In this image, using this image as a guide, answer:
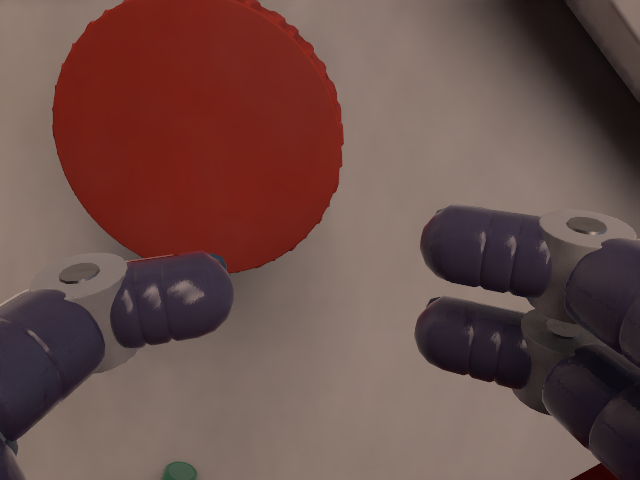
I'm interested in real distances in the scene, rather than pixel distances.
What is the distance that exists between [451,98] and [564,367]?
0.212m

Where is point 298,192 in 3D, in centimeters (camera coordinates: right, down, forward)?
(-0.9, -2.0, 22.1)

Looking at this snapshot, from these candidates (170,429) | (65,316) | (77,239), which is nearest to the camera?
(65,316)

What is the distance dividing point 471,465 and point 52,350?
0.388m

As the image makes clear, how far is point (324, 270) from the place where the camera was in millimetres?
330

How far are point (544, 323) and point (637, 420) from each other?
26 millimetres

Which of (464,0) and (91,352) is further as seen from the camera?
(464,0)

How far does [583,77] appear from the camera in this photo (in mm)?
275

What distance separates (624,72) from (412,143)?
111 millimetres

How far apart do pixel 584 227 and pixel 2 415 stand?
0.102m

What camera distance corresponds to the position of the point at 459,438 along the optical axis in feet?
1.283

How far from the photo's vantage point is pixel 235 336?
355mm

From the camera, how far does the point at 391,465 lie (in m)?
0.405

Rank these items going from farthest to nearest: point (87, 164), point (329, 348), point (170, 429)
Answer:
1. point (170, 429)
2. point (329, 348)
3. point (87, 164)

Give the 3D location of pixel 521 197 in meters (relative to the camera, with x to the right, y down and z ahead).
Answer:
(0.120, -0.025, 0.305)

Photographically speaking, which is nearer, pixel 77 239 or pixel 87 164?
pixel 87 164

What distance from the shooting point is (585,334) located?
0.336 feet

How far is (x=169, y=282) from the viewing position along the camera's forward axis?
10.3 cm

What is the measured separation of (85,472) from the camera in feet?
1.374

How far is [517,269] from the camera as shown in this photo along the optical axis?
9.4 centimetres

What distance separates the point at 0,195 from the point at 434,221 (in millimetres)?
304

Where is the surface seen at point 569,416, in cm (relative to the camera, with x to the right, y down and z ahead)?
(4.6, 3.2, 9.4)

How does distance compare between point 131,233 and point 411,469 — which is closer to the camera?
point 131,233
